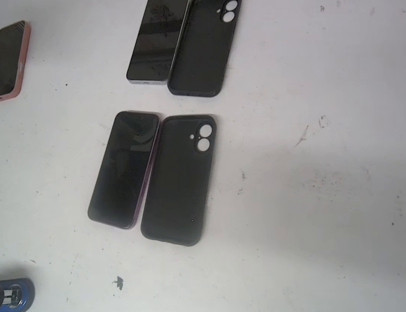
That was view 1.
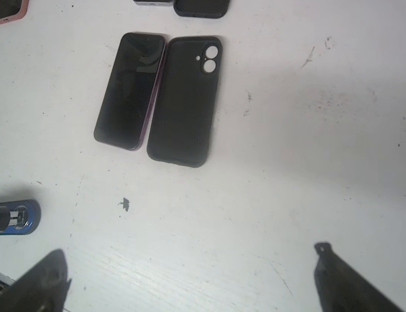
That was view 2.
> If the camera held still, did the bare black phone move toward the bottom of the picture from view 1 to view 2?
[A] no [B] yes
[A]
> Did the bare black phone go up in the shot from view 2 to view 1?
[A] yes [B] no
[B]
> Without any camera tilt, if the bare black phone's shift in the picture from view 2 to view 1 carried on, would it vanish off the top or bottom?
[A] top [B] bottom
[B]
